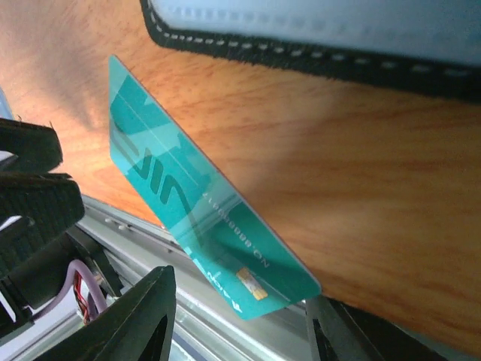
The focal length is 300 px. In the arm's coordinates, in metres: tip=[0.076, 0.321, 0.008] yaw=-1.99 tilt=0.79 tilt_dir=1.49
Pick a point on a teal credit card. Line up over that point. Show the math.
Teal credit card: pixel (234, 248)
Spot straight below the gripper: (242, 281)
Offset right in the picture ~ -0.003 m
Offset up in the picture ~ 0.014 m
Picture right, in the arm's axes = (cos(yaw), sin(yaw)) = (cos(-1.99), sin(-1.99)) = (-0.407, -0.913)
Picture up, in the arm's axes = (-sin(yaw), cos(yaw)) = (0.913, -0.407)
Move = offset right * picture right + offset up * picture up = -0.003 * (-0.407, -0.913) + 0.014 * (0.913, -0.407) = (0.014, -0.003) m
New position = tip + move = (0.076, 0.321) + (0.014, -0.003) = (0.090, 0.318) m
Length of the move = sqrt(0.014**2 + (-0.003)**2) = 0.014 m
Lined up to begin with (within 0.02 m)? 0.014 < 0.02, so yes
